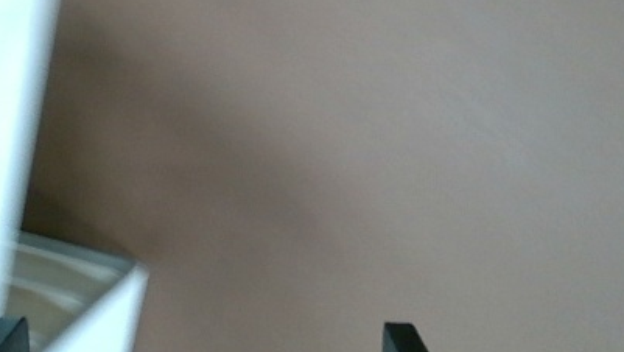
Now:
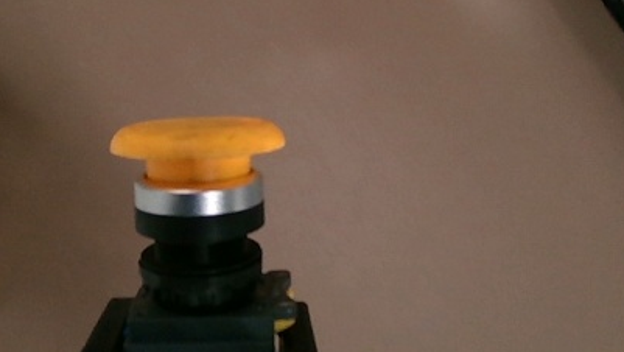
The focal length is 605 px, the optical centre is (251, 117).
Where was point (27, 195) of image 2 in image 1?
[153, 140]
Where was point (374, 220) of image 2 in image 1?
[542, 80]
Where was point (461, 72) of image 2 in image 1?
out of view
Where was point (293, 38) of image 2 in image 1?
out of view
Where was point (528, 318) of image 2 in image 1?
out of view
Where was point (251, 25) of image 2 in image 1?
out of view
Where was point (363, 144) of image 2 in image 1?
out of view
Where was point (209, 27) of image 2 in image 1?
out of view
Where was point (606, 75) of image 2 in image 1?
out of view
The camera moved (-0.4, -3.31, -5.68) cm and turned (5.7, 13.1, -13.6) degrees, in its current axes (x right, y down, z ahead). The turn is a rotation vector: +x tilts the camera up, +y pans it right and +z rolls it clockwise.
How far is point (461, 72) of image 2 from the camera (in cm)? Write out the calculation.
In image 1: out of view, so can't triangulate
Estimated depth ≈ 54.0 cm
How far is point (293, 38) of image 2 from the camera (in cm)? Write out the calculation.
In image 1: out of view, so can't triangulate
Estimated depth ≈ 53.2 cm
